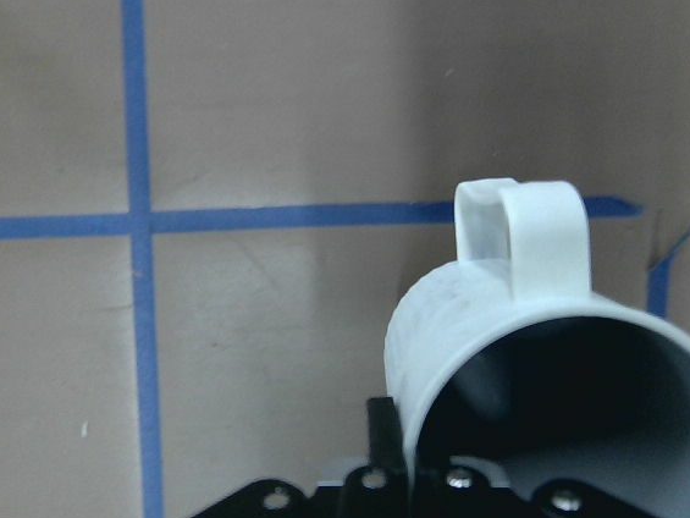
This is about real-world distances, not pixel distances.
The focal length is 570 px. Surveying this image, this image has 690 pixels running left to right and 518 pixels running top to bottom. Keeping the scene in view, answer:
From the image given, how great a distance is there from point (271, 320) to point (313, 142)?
87mm

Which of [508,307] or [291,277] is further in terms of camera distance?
[291,277]

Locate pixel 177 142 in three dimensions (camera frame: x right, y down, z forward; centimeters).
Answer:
(-7.7, -5.4, 26.1)

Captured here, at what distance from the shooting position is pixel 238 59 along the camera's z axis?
0.258 metres

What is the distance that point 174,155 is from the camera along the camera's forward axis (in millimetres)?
262

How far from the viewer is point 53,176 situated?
0.262 meters

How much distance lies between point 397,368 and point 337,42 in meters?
0.155

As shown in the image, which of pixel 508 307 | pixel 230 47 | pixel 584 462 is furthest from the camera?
pixel 230 47

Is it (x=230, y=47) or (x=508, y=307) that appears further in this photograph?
(x=230, y=47)

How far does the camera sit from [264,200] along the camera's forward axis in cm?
26.5

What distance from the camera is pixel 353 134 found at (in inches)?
10.34

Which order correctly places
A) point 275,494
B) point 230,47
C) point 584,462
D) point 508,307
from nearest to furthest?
point 275,494, point 508,307, point 584,462, point 230,47

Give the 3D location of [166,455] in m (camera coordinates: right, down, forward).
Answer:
(-0.087, 0.096, 0.277)

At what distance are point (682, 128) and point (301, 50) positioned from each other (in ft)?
0.596

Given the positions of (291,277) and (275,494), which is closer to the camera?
(275,494)

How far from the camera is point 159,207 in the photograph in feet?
0.867

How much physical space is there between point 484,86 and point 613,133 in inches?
2.56

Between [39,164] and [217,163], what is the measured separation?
0.269ft

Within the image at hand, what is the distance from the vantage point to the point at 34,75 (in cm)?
25.7

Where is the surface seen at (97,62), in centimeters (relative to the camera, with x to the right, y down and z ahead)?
(-11.3, -8.9, 25.7)

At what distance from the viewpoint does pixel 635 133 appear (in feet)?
0.869

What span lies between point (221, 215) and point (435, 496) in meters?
0.185

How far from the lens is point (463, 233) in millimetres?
228
